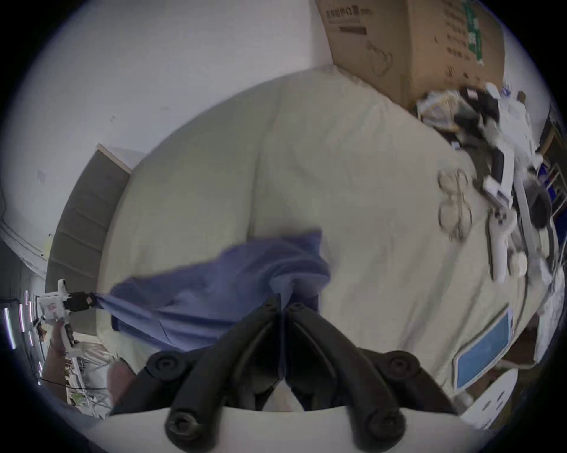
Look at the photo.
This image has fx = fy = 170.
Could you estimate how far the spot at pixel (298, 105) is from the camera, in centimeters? 40.8 cm
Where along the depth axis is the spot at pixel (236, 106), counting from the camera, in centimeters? 55.5 cm
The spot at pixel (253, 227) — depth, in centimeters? 27.4 cm
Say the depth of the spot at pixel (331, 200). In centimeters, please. 25.2 cm
